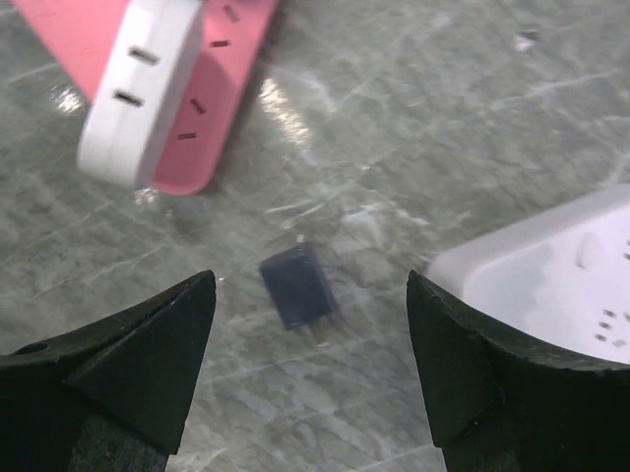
Is the pink socket block @ (77, 29) sitting left or right of the fingertips?
=> Left.
Along the line the hand is pointing, how far ahead of the fingertips does the pink socket block @ (77, 29) lie? [inches] Roughly is fine. Say it as you would aloud.
=> Three inches.
